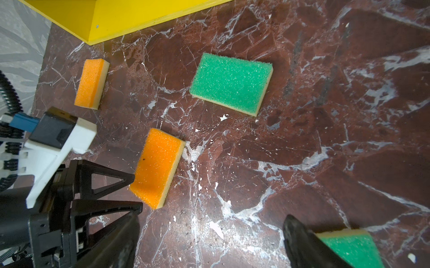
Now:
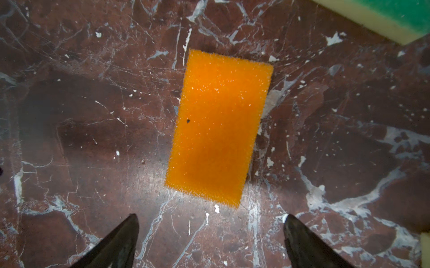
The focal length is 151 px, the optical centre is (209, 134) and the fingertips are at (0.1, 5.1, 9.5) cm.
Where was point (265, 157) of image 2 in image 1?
[197, 184]
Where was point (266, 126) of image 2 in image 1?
[196, 165]
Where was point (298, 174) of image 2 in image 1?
[215, 194]
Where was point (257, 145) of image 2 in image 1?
[193, 177]
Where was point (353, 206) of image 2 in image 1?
[249, 214]
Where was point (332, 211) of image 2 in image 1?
[237, 219]
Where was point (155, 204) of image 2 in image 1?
[144, 216]
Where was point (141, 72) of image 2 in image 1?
[141, 143]
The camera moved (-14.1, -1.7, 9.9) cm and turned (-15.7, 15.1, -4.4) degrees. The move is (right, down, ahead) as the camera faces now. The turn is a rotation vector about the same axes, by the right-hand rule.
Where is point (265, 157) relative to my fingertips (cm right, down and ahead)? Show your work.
Match in image 1: (197, 184)
Lens distortion: small
Corrected for the turn = (197, 184) rotated by (15.7, -15.1, 4.4) degrees = (154, 140)
Disparity in x = 154 - 265 = -111 px
Pixels from centre = 154 - 209 = -55 px
Depth = (focal length * move right - pixels from centre * move ahead) / disparity = (151 * (-14.1) - (-55) * 9.9) / (-111) = (-2129.1 - (-544.5)) / (-111) = -1584.6 / (-111) = 14.3 cm
Right of the camera ≈ 5.3 cm
Down from the camera ≈ 2.0 cm
From the fingertips = (right, down, depth) - fingertips = (5.3, 2.0, 14.3) - (0.1, 5.1, 9.5) = (5.2, -3.1, 4.8) cm
Is that point where the fingertips would close? no
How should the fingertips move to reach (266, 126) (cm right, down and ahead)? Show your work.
Match in image 1: (196, 165)
Lens distortion: small
Corrected for the turn = (196, 165) rotated by (15.7, -15.1, 4.4) degrees = (154, 121)
Disparity in x = 154 - 266 = -112 px
Pixels from centre = 154 - 209 = -55 px
Depth = (focal length * move right - pixels from centre * move ahead) / disparity = (151 * (-14.1) - (-55) * 9.9) / (-112) = (-2129.1 - (-544.5)) / (-112) = -1584.6 / (-112) = 14.1 cm
Right of the camera = (x - centre x) * depth / focal length = (266 - 209) * 14.1 / 151 = 5.3 cm
Down from the camera = (y - centre y) * depth / focal length = (126 - 134) * 14.1 / 151 = -0.7 cm
From the fingertips = (right, down, depth) - fingertips = (5.3, -0.7, 14.1) - (0.1, 5.1, 9.5) = (5.2, -5.8, 4.6) cm
Is that point where the fingertips would close? no
